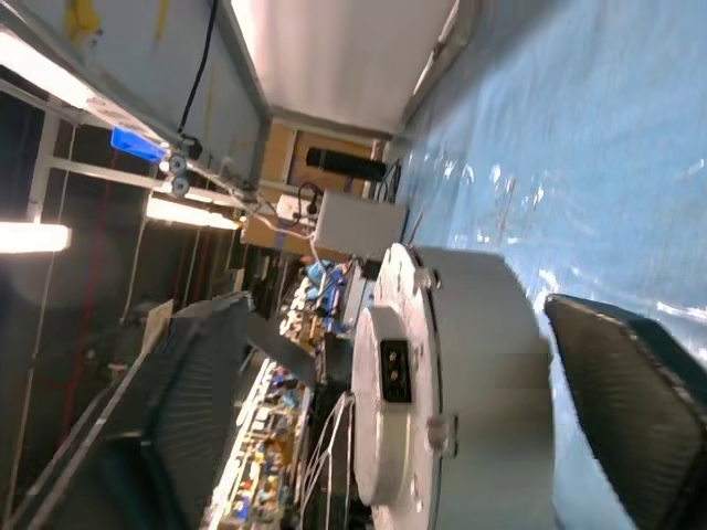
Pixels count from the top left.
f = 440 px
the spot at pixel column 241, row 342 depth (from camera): 3.8 in.
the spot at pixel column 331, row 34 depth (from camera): 32.7 in.
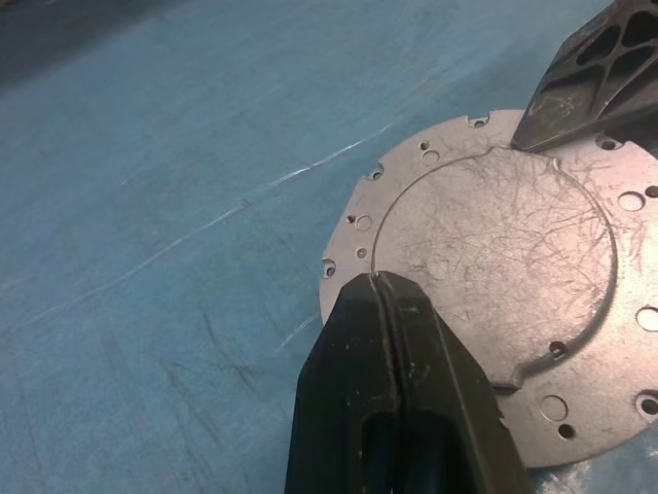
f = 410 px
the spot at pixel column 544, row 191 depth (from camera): 4.3 in.
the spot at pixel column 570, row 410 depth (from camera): 3.4 in.
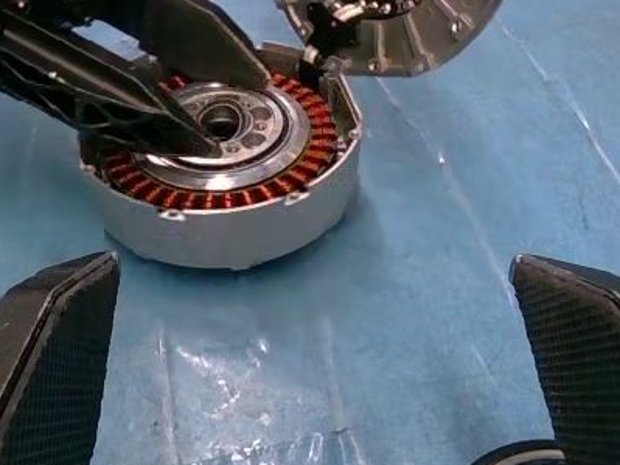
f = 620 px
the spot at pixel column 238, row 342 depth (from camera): 6.9 in.
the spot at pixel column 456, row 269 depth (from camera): 7.7 in.
